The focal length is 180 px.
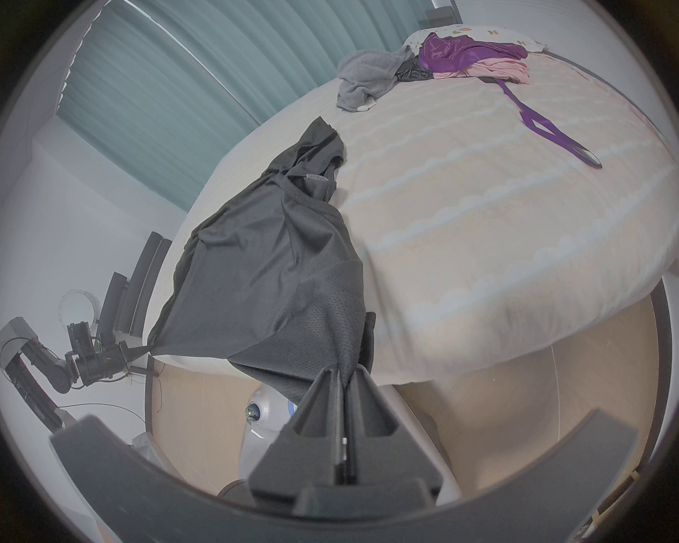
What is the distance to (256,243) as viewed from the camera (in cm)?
27.6

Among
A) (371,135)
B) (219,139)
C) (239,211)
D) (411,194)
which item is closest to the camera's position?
(411,194)

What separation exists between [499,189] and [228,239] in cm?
42.2

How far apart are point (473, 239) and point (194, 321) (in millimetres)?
408

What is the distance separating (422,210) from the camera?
165 millimetres

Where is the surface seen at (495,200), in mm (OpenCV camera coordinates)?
(145, -66, 131)

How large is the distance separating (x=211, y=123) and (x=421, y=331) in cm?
206.2

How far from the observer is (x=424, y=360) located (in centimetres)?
12.5

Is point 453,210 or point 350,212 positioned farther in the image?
point 350,212

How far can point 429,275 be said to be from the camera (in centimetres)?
13.9

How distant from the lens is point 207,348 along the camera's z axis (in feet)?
0.741

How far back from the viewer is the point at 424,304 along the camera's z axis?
133 millimetres

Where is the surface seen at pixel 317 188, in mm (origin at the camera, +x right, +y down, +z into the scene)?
(-26, -103, 215)

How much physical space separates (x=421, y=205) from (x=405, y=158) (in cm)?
9.0

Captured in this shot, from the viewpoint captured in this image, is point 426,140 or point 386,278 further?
point 426,140

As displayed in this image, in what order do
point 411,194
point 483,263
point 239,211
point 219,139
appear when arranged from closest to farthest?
point 483,263 → point 411,194 → point 239,211 → point 219,139

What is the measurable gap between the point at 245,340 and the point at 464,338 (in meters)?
0.218

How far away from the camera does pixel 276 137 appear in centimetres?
55.6

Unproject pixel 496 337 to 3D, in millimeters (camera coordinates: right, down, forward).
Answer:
(115, 48, 103)

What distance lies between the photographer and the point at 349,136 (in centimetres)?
29.4

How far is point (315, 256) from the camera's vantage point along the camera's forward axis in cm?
17.8

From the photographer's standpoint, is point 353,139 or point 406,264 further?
point 353,139

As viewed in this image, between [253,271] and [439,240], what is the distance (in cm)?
23.3
